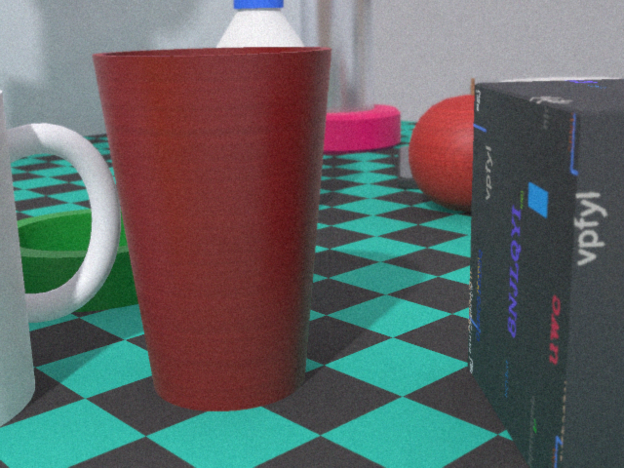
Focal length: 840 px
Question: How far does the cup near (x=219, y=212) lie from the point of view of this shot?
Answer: 237 millimeters

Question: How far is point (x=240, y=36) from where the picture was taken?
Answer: 487 millimeters

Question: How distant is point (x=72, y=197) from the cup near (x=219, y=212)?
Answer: 381 millimeters

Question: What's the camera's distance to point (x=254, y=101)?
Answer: 230 millimeters

